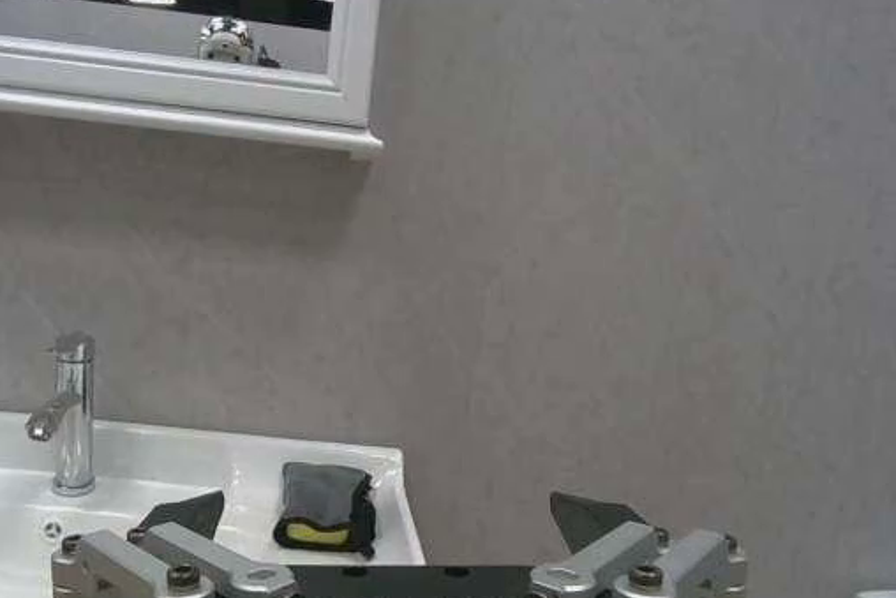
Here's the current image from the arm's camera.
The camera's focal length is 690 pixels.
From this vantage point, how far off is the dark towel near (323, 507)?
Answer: 755 millimeters
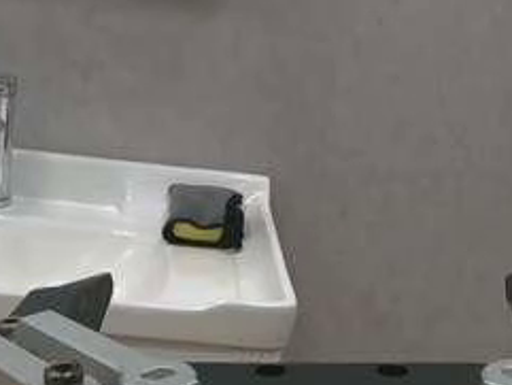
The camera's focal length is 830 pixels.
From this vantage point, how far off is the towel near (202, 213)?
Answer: 1138 millimeters
